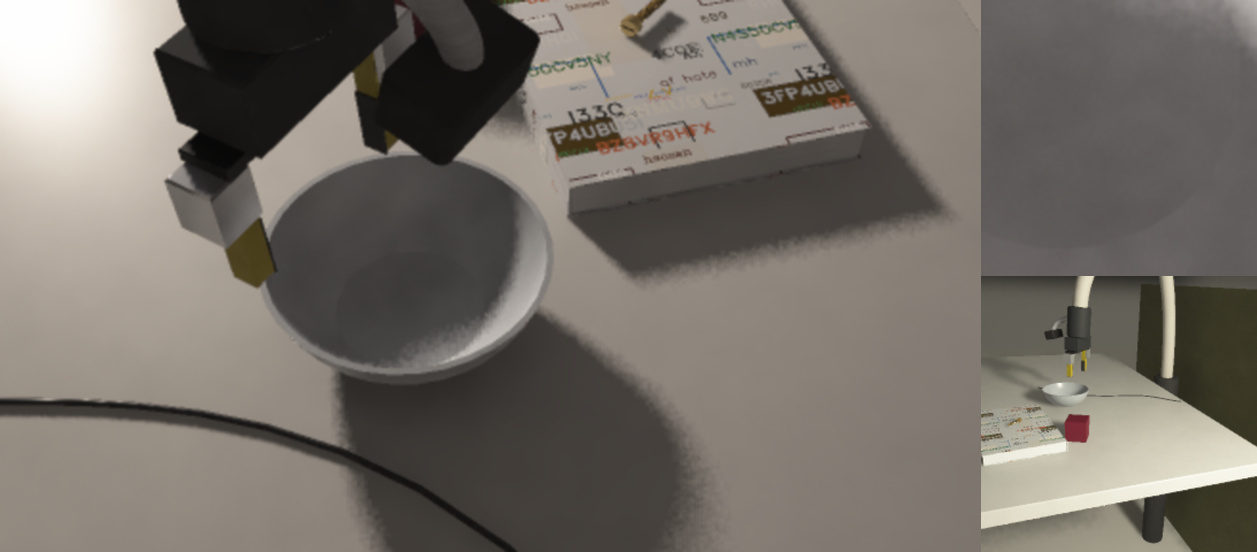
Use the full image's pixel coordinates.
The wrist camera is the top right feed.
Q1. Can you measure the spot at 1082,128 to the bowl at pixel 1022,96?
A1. 13 millimetres

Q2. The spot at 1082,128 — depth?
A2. 179 millimetres

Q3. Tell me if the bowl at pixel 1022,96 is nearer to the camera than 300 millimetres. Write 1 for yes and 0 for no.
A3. 1

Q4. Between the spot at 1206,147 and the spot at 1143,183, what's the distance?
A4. 14 millimetres

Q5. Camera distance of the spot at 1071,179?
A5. 182 millimetres

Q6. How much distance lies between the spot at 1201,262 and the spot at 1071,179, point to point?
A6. 29 millimetres

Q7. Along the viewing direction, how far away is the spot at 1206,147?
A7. 177 millimetres

